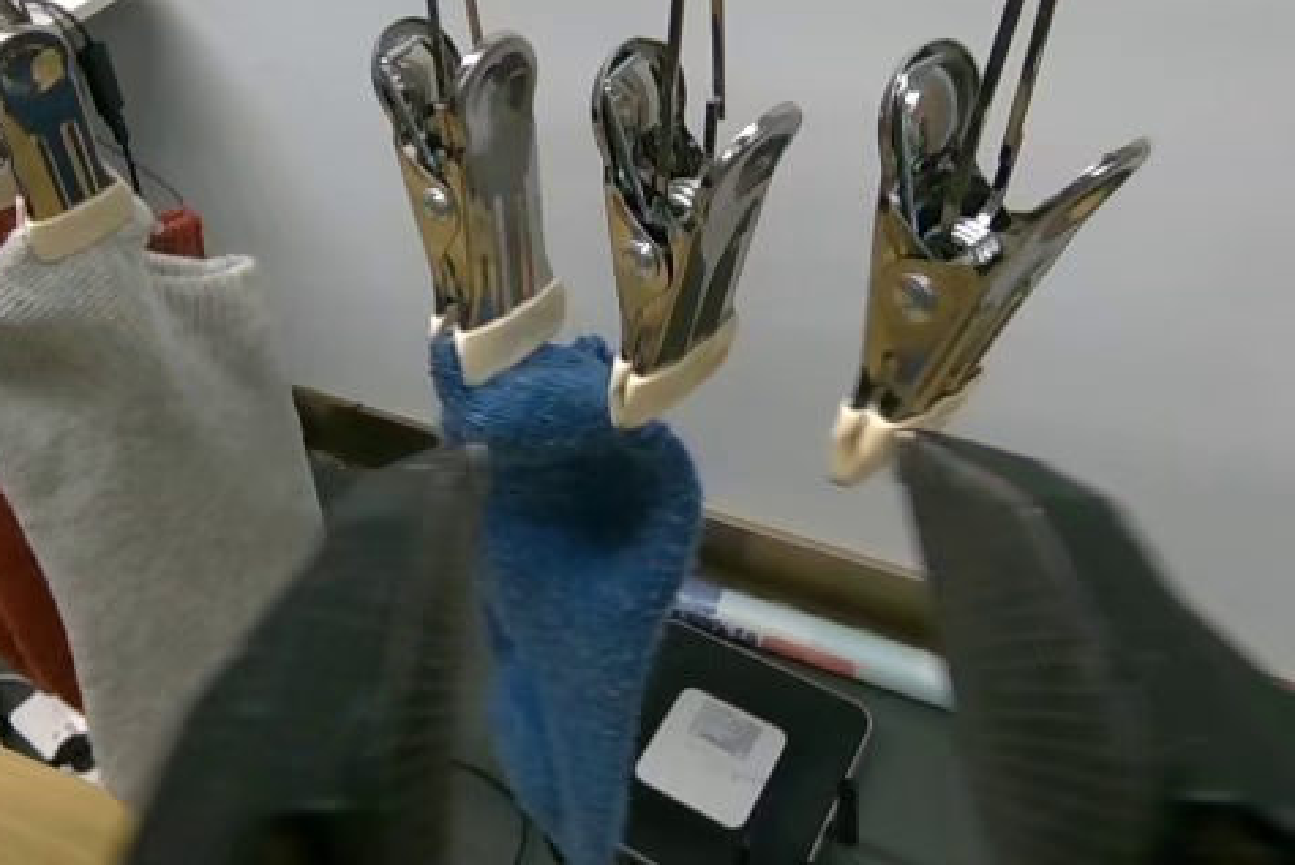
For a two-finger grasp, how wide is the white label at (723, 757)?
Just about 106 mm.
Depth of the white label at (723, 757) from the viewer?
Estimated at 949 mm.
